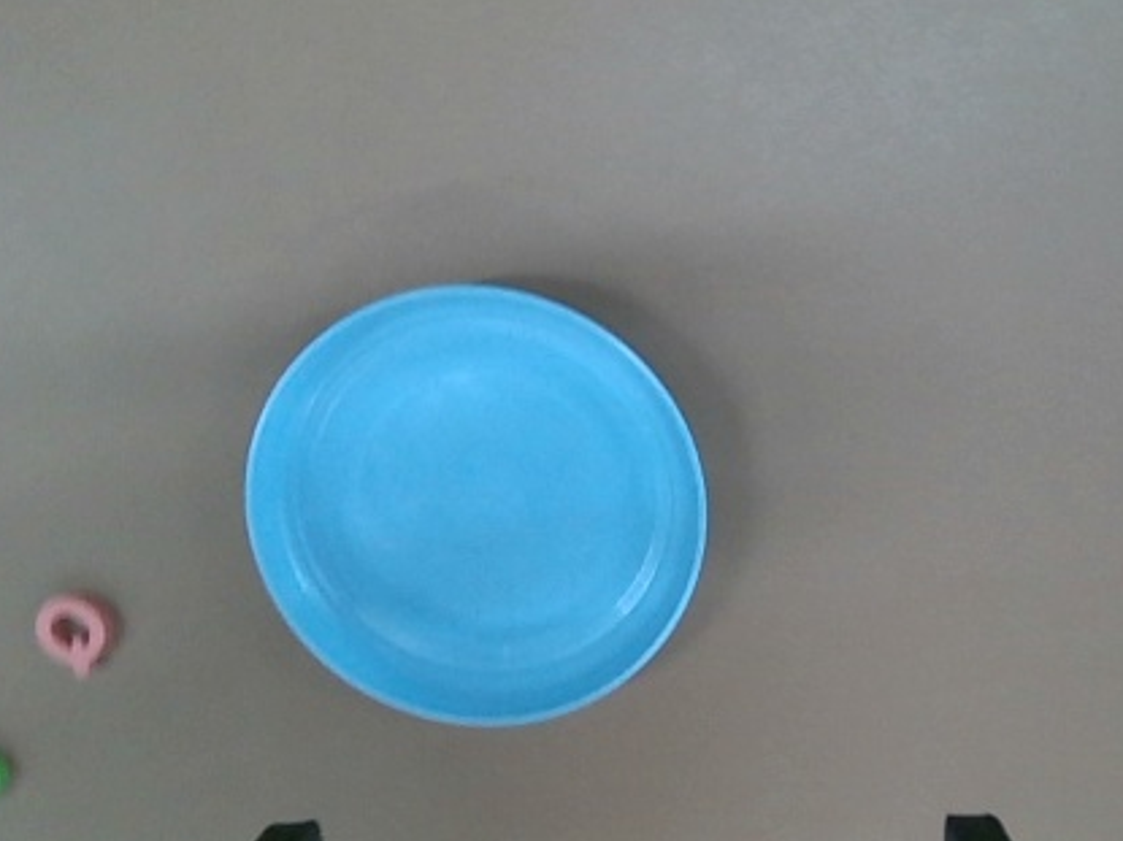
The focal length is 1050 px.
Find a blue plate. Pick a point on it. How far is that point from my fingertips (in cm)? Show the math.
Where the fingertips would meet: pixel (635, 837), depth: about 16.4 cm
Blue plate: pixel (477, 479), depth: about 46.7 cm
Ahead = object depth - fingertip depth = 46.7 - 16.4 = 30.3 cm
Right of the fingertips: about -9.0 cm
Down from the fingertips: about -4.9 cm
Distance = sqrt(ahead^2 + right^2 + down^2) = sqrt(30.3^2 + (-9.0)^2 + (-4.9)^2) = 32.0 cm
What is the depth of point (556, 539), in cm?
47.4
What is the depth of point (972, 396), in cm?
46.1
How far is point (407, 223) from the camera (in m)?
0.442
